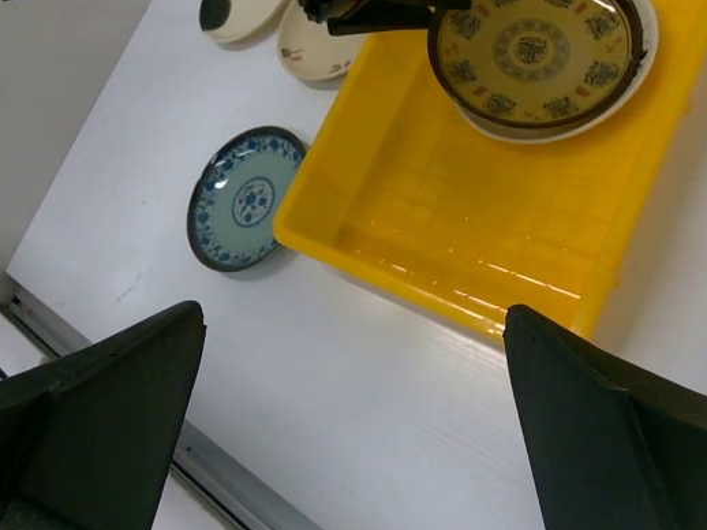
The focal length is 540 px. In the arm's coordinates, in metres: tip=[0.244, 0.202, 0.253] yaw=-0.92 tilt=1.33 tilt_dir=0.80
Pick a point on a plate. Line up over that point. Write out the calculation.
Plate: at (240, 189)
Going straight down, the gripper lands at: (550, 409)
Offset right in the image ~ -0.273 m
Offset up in the image ~ 0.226 m
Image right, in the arm's axes = (cos(yaw), sin(yaw)) = (cos(-0.92), sin(-0.92)) = (0.606, -0.796)
Image up, in the arm's axes = (-sin(yaw), cos(yaw)) = (0.796, 0.606)
Move = offset right * image right + offset up * image up = -0.273 * (0.606, -0.796) + 0.226 * (0.796, 0.606) = (0.014, 0.354) m
New position = tip + move = (0.244, 0.202) + (0.014, 0.354) = (0.258, 0.556) m
Length of the move = sqrt(0.014**2 + 0.354**2) = 0.354 m
Lined up already (within 0.02 m)? 0.354 >= 0.02, so no
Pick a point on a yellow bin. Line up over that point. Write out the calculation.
Yellow bin: at (467, 223)
Going straight down, the gripper lands at: (550, 409)
Offset right in the image ~ -0.044 m
Offset up in the image ~ 0.138 m
Image right, in the arm's axes = (cos(yaw), sin(yaw)) = (cos(-0.92), sin(-0.92)) = (0.606, -0.796)
Image up, in the arm's axes = (-sin(yaw), cos(yaw)) = (0.796, 0.606)
Move = offset right * image right + offset up * image up = -0.044 * (0.606, -0.796) + 0.138 * (0.796, 0.606) = (0.083, 0.119) m
New position = tip + move = (0.244, 0.202) + (0.083, 0.119) = (0.327, 0.321) m
Length of the move = sqrt(0.083**2 + 0.119**2) = 0.145 m
Lined up already (within 0.02 m)? 0.145 >= 0.02, so no
